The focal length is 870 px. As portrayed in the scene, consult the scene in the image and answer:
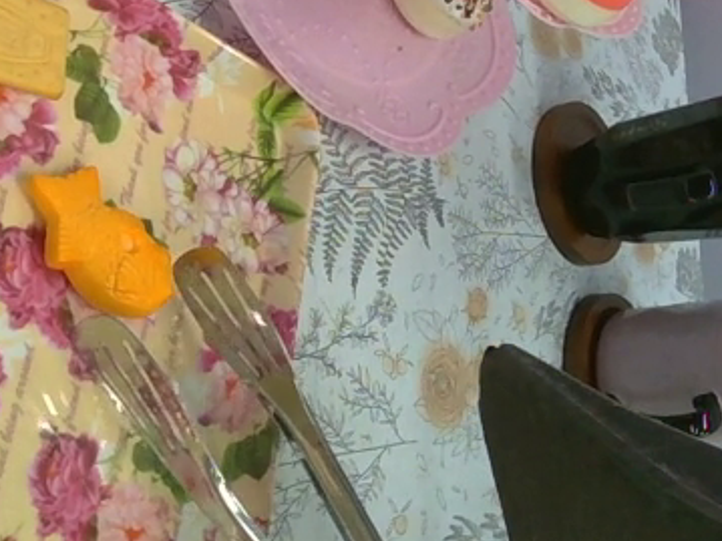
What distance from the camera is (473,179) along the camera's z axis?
0.507 m

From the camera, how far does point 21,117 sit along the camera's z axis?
28.3 centimetres

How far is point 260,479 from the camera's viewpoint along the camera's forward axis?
1.118ft

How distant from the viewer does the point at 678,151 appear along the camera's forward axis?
1.674 feet

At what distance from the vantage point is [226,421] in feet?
1.122

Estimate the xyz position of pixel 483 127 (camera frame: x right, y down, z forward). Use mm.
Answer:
(70, -84, 521)

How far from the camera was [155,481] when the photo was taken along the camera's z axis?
0.312 metres

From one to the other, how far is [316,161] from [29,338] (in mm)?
153

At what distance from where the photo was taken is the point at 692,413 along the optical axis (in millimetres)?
511

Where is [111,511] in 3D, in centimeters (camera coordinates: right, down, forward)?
(-8.8, 8.5, 29.6)

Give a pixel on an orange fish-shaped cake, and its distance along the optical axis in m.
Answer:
[101,246], 0.285 m

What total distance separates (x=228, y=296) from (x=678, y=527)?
253 mm

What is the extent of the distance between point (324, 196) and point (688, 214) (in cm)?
22.8

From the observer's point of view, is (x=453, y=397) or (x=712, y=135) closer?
(x=453, y=397)

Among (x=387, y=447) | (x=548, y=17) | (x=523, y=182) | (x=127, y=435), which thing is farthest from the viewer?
(x=523, y=182)

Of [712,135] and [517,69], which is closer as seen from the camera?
[712,135]

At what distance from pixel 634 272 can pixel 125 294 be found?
1.500 ft

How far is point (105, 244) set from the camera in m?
0.286
